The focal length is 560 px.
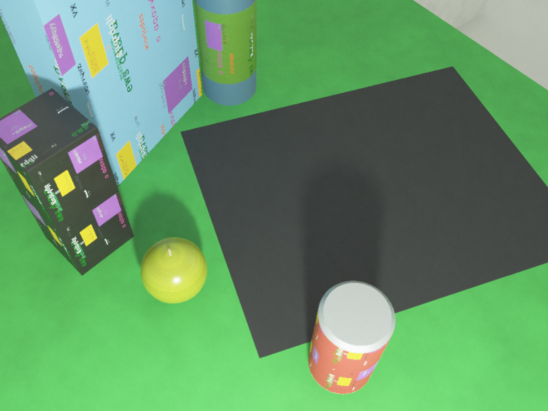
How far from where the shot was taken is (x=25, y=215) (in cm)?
67.3

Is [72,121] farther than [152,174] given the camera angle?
No

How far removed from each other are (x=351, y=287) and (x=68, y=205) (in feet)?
0.914

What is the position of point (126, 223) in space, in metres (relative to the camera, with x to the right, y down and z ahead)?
(-0.166, 0.021, 0.632)

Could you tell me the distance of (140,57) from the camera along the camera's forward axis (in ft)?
2.058

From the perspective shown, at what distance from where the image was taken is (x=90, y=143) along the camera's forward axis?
0.511m

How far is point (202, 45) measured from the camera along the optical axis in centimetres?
72.0

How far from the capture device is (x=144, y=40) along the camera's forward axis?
0.620 m

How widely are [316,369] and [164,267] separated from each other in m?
0.180

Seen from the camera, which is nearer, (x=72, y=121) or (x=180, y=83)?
(x=72, y=121)

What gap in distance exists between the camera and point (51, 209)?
0.525 metres

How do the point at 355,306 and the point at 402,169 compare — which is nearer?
the point at 355,306

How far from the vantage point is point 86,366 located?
0.570m

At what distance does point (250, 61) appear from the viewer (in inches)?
29.23

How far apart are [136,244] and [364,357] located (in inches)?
12.12

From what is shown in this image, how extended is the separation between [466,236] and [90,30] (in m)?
0.473

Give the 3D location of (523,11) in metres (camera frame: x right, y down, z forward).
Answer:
(1.011, -0.783, 2.293)
